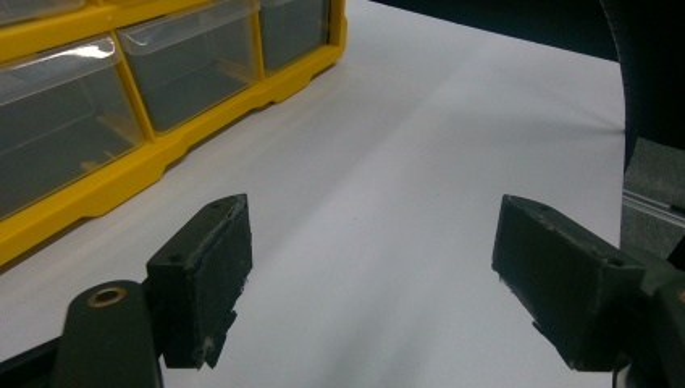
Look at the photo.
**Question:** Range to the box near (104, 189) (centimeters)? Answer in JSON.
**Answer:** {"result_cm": 24.3}

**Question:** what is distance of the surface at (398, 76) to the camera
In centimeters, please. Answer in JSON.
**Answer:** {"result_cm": 42.1}

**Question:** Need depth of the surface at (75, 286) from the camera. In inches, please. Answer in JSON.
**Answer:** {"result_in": 8.2}

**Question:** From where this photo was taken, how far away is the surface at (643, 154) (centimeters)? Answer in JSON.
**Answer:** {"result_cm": 140.7}

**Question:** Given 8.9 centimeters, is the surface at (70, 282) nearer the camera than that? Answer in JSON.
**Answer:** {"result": false}

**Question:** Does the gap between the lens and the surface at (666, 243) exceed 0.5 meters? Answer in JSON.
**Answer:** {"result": true}

